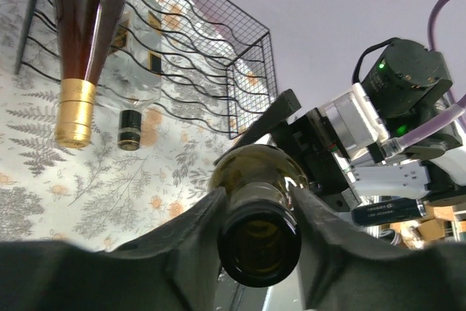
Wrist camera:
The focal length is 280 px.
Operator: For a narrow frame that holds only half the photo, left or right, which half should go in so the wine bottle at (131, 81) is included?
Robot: left
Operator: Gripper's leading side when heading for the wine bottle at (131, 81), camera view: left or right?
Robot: left
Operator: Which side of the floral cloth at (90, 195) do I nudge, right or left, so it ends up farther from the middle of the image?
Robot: right
